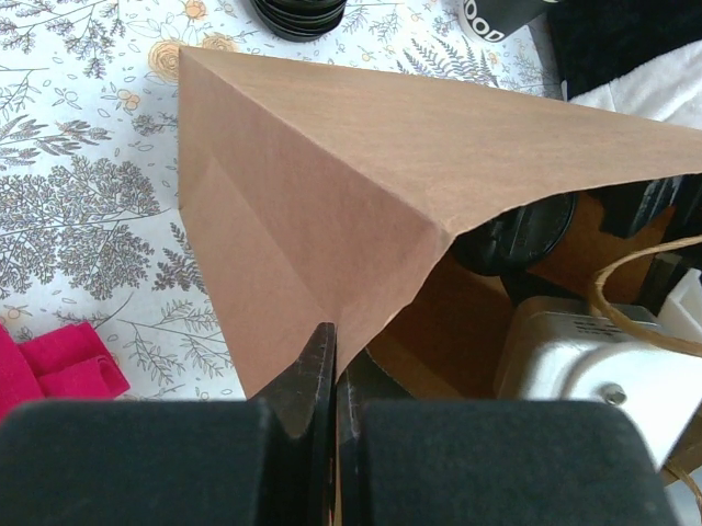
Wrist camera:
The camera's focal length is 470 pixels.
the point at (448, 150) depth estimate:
13 centimeters
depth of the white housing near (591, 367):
12 centimeters
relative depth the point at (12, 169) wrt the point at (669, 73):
-15 centimeters
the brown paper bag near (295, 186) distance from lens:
14 centimeters
